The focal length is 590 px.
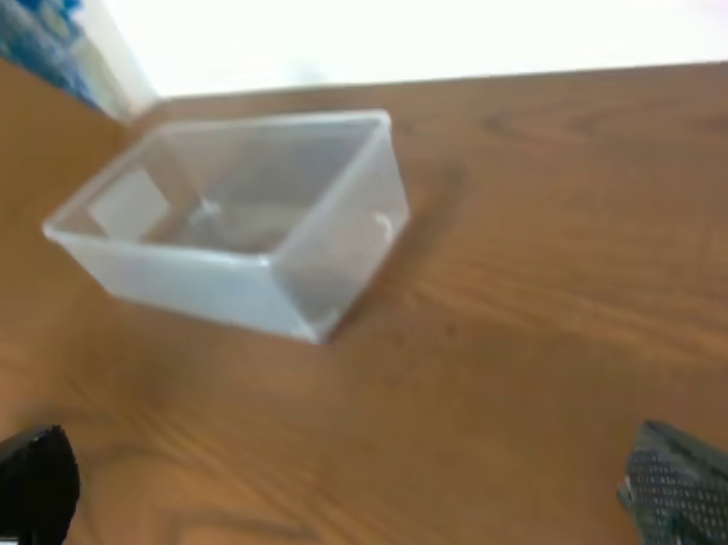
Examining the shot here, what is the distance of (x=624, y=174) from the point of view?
0.469 m

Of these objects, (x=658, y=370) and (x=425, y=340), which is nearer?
(x=658, y=370)

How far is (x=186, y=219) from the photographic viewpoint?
0.670 m

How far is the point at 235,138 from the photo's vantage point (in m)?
0.580

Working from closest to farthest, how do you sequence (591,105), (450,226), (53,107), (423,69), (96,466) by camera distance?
(96,466)
(450,226)
(591,105)
(423,69)
(53,107)

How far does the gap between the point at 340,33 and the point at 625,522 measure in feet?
2.115

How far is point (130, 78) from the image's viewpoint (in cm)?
102.7

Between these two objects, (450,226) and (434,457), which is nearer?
(434,457)

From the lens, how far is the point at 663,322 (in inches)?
14.14

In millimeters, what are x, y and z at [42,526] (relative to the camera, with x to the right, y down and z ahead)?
(-48, 38, 86)

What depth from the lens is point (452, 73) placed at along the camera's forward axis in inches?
27.46

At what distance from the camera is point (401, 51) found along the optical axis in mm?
714

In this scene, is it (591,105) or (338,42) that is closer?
(591,105)

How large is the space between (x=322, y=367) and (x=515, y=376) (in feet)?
0.454

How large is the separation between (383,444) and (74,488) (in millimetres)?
282

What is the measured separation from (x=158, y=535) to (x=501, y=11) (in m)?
0.572

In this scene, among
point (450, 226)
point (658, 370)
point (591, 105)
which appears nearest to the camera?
point (658, 370)

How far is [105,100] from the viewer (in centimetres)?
99.6

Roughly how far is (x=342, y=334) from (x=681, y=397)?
8.89 inches

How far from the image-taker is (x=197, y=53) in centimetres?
92.7

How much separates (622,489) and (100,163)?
95.7cm

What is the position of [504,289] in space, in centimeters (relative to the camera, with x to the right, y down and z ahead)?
(10.0, 1.2, 42.3)

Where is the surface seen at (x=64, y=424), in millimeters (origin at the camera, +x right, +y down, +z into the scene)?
(-251, 128, 482)
